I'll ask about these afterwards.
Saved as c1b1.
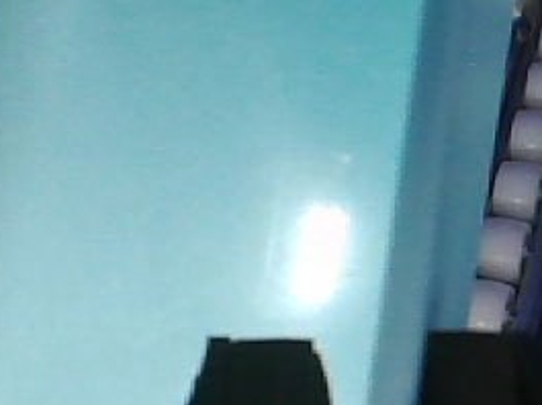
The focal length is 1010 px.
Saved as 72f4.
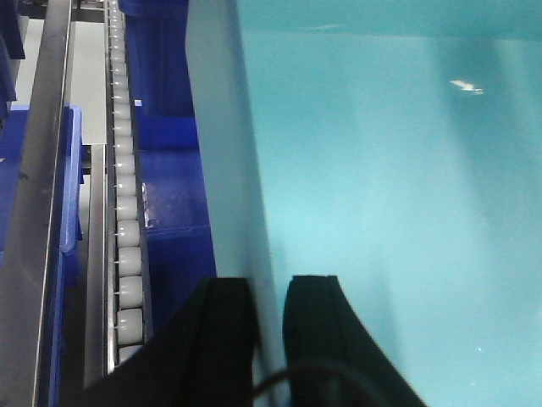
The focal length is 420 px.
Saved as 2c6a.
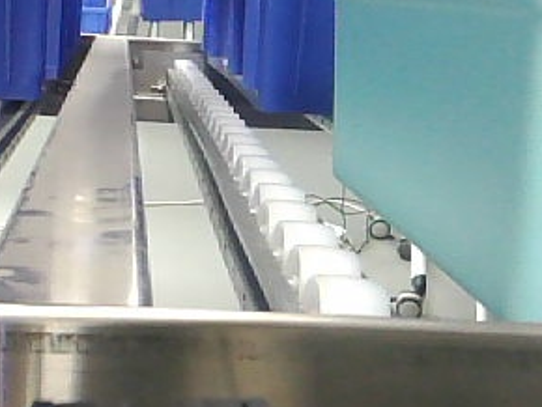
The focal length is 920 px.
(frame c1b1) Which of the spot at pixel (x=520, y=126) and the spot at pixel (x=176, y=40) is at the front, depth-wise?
the spot at pixel (x=176, y=40)
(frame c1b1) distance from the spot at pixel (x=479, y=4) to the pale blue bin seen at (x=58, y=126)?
11 cm
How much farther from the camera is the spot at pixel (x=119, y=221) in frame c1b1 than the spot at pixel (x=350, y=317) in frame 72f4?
13 cm
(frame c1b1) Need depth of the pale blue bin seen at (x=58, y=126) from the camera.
22 cm
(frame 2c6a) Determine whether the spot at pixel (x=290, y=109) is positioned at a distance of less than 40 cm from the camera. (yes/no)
no
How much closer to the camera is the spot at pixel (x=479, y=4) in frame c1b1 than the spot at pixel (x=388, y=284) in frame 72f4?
8 cm
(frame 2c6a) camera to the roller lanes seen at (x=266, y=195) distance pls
46 cm
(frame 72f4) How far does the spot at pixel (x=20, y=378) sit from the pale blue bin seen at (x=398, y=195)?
30 cm
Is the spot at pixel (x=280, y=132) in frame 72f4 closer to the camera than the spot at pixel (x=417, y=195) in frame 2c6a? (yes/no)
yes
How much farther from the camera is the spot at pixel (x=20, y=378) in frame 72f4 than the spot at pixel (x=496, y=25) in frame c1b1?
15 cm
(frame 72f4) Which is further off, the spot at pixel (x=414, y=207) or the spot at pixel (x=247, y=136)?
the spot at pixel (x=414, y=207)
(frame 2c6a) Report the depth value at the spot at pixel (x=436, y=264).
34 cm
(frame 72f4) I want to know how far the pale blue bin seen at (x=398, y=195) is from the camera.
23 cm
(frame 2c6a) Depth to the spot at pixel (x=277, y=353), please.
21 cm
